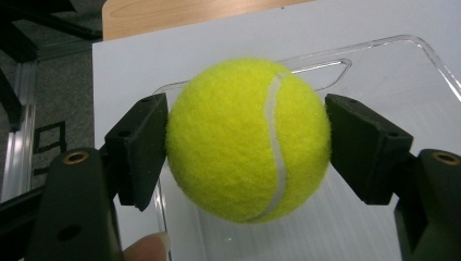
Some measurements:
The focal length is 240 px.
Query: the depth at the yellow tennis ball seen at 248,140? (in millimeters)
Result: Close to 82 mm.
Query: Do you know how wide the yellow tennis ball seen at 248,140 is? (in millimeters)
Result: It measures about 67 mm.
